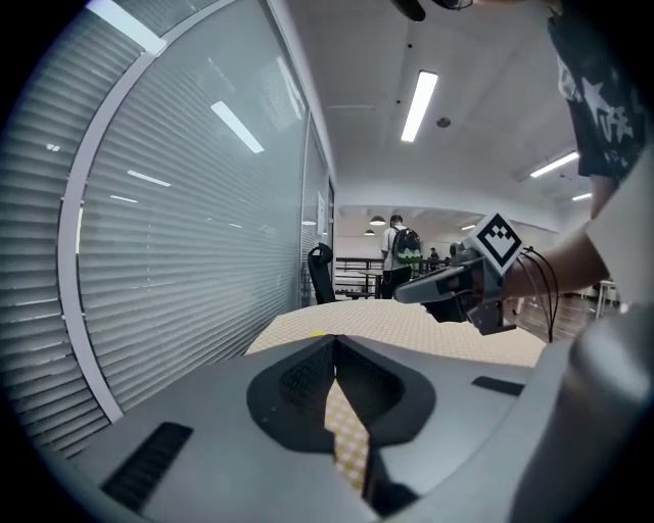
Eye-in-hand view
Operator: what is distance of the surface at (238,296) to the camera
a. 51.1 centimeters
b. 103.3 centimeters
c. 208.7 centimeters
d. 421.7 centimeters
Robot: a
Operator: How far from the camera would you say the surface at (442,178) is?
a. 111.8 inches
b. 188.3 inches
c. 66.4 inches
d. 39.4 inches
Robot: a
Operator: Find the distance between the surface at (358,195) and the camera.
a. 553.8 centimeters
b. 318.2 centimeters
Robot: b
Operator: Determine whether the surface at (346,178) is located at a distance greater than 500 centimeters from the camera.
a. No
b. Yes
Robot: a
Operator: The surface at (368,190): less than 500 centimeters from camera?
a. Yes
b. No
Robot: a
